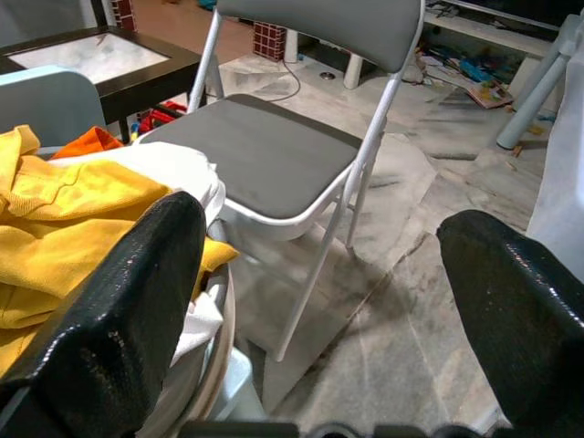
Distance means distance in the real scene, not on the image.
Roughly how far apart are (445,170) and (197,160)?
4.207 ft

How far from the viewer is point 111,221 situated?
0.263 meters

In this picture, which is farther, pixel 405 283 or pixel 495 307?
pixel 405 283

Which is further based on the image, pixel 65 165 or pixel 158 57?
pixel 158 57

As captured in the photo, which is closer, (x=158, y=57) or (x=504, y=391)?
(x=504, y=391)

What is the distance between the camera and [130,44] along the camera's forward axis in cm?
100.2

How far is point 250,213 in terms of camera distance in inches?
23.98

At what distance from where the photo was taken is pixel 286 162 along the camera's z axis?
0.730 m

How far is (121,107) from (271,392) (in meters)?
0.722

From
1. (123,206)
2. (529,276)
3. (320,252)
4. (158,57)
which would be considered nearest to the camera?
(529,276)

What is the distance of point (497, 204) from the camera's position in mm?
1349

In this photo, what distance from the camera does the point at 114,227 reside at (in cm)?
26.1

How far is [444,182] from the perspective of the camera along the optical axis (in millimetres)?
1414

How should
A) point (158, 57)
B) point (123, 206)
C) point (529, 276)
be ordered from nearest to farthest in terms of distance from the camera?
point (529, 276) → point (123, 206) → point (158, 57)

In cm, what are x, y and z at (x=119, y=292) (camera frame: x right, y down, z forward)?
(-2.9, 1.3, 6.2)

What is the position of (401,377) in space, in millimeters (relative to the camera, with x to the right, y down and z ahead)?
(255, 376, 868)

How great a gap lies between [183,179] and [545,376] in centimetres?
33.1

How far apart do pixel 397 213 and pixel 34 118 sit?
3.510 ft

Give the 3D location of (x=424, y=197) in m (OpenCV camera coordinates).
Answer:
(0.474, -0.067, 1.337)

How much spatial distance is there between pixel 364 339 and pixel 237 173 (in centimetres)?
53.5

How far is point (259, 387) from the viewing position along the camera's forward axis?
0.826 m

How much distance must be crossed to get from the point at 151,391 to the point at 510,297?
0.074m

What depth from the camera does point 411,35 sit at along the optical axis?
65.9 centimetres
